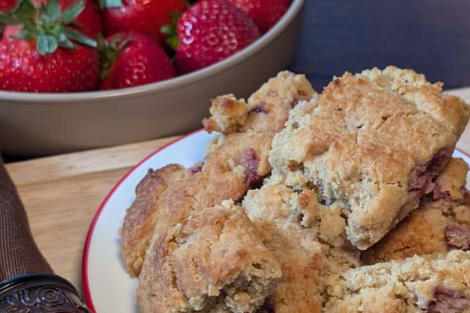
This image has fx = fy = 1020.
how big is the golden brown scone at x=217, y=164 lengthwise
9.6 cm.
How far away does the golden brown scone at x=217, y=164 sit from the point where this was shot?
38.6 cm.
